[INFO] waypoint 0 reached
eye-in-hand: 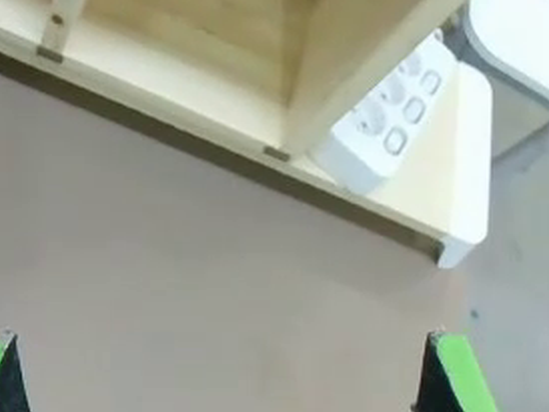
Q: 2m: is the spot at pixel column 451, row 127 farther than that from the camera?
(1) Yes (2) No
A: (2)
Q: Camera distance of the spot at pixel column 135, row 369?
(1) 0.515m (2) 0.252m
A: (1)
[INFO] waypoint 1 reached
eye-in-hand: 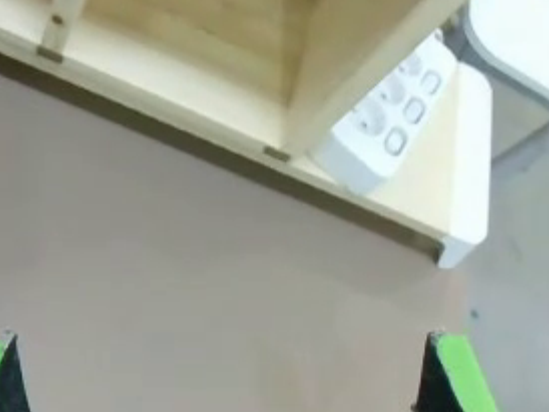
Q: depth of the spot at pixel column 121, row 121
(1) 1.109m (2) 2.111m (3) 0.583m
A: (3)
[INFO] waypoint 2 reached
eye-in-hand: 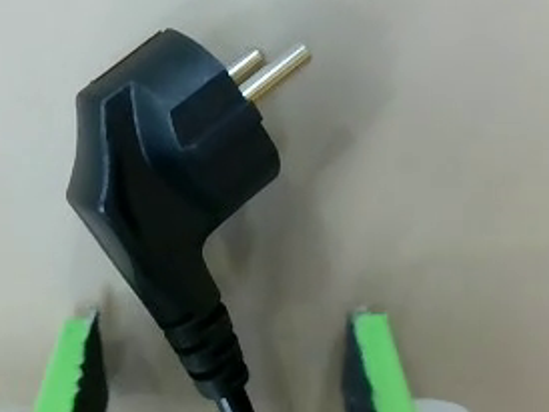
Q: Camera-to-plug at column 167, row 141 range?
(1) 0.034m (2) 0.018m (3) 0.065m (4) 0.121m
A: (4)
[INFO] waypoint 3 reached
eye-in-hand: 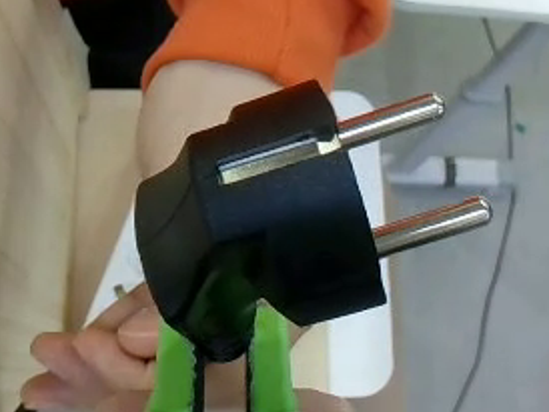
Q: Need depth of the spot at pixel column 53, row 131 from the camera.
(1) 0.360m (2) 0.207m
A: (1)
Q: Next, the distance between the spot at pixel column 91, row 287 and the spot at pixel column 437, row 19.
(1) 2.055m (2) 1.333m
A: (2)
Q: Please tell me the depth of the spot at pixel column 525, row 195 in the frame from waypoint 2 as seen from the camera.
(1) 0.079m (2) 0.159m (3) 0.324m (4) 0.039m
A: (2)
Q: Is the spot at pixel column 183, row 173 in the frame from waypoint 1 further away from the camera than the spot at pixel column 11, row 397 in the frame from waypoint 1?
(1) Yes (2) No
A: (1)
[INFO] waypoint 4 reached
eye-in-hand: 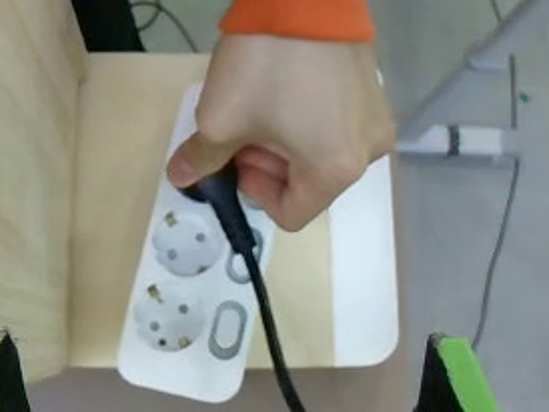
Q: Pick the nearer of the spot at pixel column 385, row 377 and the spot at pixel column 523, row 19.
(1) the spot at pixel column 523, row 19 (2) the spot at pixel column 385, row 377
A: (2)
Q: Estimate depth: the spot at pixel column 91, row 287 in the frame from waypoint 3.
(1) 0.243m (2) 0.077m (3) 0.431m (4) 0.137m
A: (3)
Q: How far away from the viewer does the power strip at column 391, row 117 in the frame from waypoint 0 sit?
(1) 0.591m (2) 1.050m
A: (1)
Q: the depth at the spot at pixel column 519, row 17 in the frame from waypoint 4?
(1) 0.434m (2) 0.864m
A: (2)
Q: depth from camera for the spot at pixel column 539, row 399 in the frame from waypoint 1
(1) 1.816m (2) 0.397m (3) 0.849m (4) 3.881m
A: (1)
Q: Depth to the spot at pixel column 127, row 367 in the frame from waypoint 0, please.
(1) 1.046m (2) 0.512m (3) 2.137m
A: (2)
